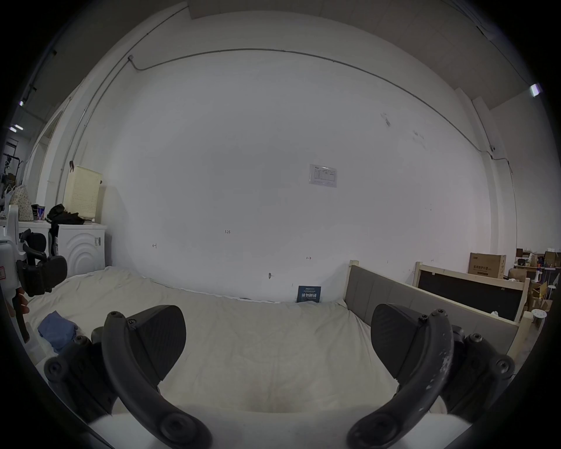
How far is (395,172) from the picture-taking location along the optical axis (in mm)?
1286

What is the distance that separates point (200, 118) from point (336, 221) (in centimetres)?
145.1

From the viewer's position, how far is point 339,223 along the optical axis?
1.223 meters

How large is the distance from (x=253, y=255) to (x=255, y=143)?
85.8 centimetres

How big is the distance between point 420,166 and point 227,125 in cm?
197.3

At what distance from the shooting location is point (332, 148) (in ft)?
4.082

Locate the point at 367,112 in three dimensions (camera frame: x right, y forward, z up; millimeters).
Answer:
(888, 1293, 1156)

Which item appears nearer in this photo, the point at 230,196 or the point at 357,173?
the point at 230,196

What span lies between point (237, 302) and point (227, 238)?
454 mm

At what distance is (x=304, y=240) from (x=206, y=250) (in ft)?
2.382

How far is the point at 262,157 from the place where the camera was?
1.193 meters

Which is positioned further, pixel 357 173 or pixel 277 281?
pixel 357 173

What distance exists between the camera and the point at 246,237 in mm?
1165

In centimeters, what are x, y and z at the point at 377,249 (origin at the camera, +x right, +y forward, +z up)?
(81.9, 123.7, -20.9)

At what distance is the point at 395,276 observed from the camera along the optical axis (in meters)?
1.237

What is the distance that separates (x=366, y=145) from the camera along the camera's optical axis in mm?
1273

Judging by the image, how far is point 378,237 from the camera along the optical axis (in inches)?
48.91

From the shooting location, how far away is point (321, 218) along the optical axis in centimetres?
121.5

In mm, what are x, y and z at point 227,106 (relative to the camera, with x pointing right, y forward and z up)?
(-470, 1175, 1044)

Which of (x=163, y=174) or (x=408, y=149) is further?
(x=408, y=149)

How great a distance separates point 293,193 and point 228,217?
50.0 centimetres
